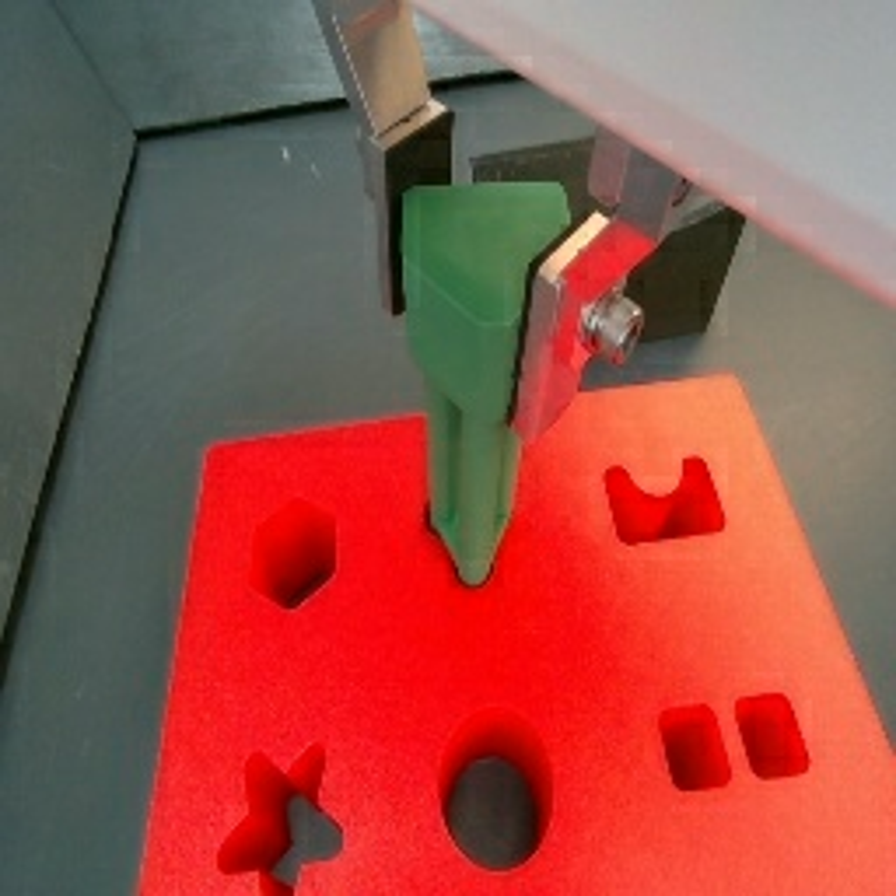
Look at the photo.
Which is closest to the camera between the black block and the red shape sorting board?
red shape sorting board

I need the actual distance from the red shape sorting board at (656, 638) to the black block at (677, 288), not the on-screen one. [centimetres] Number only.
16.7

